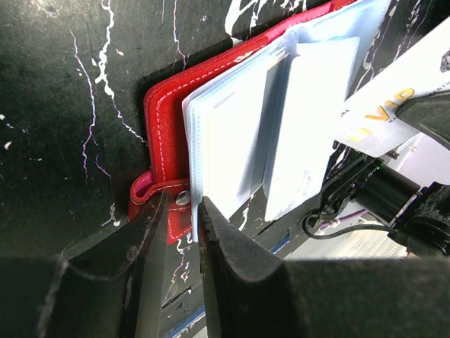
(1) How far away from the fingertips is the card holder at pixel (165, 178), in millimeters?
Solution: 15 mm.
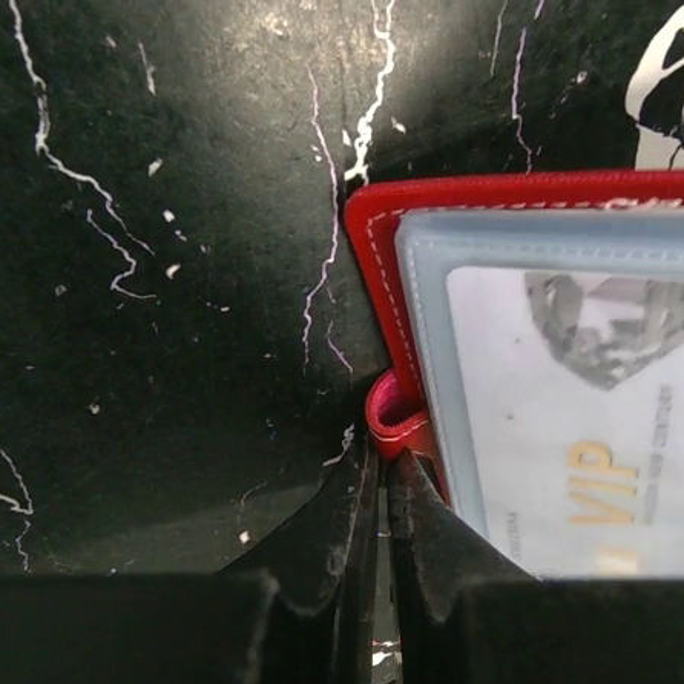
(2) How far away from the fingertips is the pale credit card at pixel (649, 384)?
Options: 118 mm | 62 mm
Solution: 62 mm
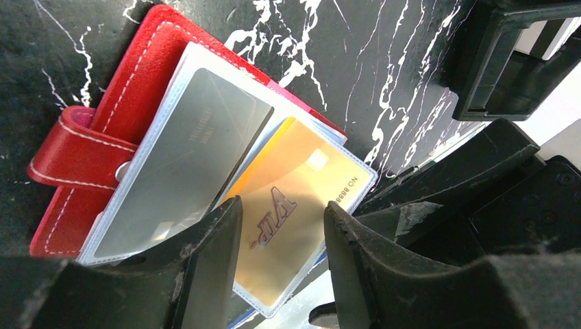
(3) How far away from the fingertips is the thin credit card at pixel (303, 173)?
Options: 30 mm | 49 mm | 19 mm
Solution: 19 mm
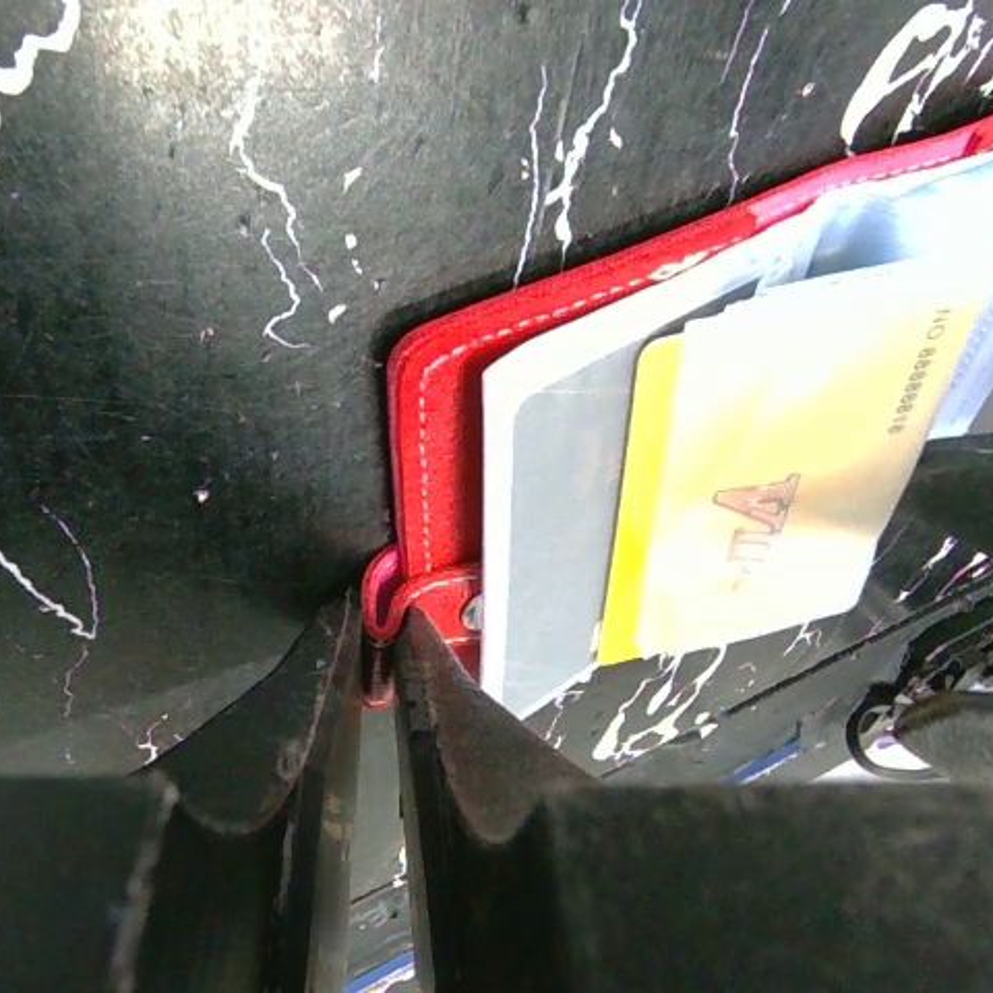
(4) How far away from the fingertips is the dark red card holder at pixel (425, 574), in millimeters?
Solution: 12 mm.
